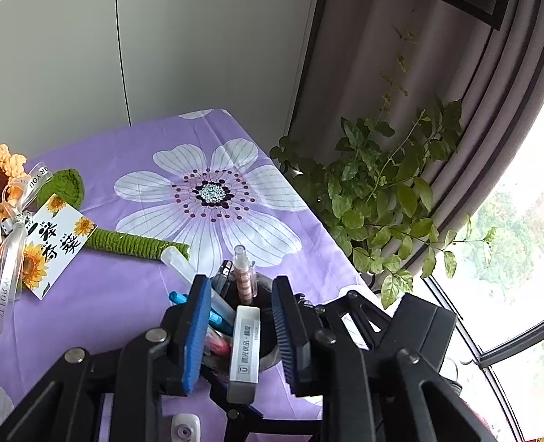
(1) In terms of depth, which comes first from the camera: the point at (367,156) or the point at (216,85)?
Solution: The point at (367,156).
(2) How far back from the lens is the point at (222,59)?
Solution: 24.4 inches.
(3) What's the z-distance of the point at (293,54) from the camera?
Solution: 28.3 inches.
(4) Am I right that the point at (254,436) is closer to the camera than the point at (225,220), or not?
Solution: Yes.
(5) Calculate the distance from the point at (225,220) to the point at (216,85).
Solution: 20.0 inches.
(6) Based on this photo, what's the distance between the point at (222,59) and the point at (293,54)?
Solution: 9.2 inches.
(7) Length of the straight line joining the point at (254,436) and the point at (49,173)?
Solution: 14.9 inches.
